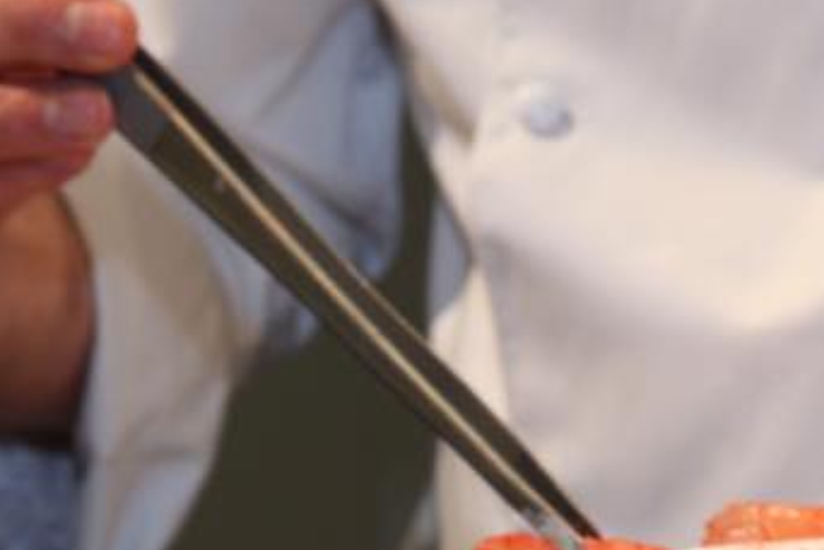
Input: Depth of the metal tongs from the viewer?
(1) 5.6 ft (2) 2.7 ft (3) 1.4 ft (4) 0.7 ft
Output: (1)
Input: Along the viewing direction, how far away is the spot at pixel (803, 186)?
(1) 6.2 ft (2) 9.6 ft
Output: (1)
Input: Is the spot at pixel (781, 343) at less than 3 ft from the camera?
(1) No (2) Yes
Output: (1)
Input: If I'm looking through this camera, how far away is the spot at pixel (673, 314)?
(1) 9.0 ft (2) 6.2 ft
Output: (2)
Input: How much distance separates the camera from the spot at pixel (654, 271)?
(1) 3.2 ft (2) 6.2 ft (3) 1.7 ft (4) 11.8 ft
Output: (2)
